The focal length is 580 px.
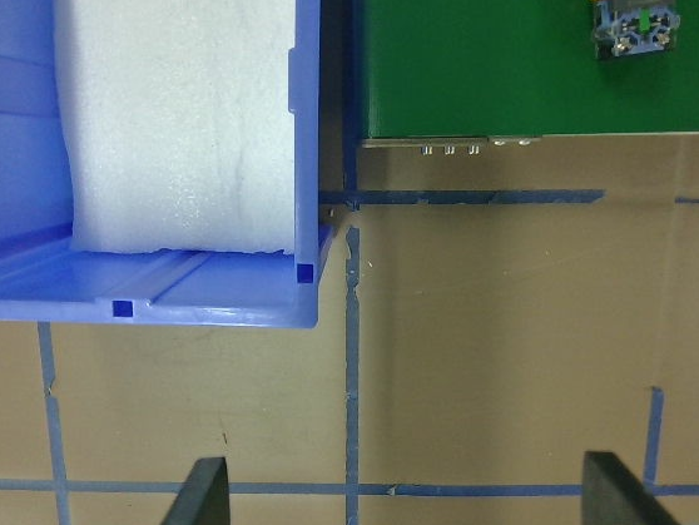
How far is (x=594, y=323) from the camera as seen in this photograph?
443mm

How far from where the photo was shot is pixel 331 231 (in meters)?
0.417

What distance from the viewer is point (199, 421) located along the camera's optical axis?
18.39 inches

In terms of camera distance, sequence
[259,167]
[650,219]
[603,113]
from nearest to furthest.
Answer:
1. [603,113]
2. [259,167]
3. [650,219]

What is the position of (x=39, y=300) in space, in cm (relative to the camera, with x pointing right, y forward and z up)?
(-16.5, 31.0, -2.0)

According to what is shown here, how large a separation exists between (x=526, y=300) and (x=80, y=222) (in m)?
0.326

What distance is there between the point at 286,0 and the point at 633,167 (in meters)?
0.269

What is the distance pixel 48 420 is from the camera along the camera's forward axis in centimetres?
47.0

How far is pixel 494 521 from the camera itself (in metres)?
0.479

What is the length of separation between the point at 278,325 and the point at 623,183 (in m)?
0.278

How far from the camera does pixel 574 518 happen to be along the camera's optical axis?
47.7 centimetres

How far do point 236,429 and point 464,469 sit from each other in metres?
0.187

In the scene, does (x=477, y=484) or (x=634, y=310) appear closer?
(x=634, y=310)

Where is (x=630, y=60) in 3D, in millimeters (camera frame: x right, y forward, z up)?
(162, 332, 116)

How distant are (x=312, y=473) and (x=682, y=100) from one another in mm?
374

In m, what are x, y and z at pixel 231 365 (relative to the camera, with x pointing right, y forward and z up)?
(-0.093, 0.457, -0.081)

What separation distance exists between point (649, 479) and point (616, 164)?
0.257 metres

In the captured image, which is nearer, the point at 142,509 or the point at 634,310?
the point at 634,310

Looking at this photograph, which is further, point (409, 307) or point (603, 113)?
point (409, 307)

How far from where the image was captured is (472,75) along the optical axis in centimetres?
33.5

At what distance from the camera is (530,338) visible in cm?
44.6

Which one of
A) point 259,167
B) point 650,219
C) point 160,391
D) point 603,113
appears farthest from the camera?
point 160,391

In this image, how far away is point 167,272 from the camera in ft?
1.193
